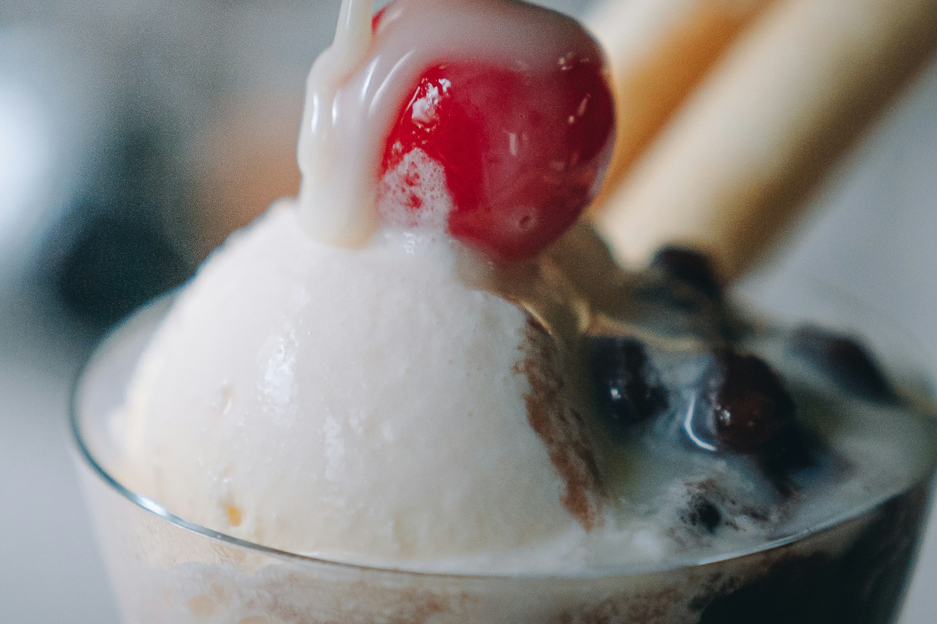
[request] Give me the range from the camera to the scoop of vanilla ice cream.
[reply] Roughly 0.129 m from the viewpoint.
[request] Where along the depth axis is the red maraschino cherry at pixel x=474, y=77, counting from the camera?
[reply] That's 0.133 m.
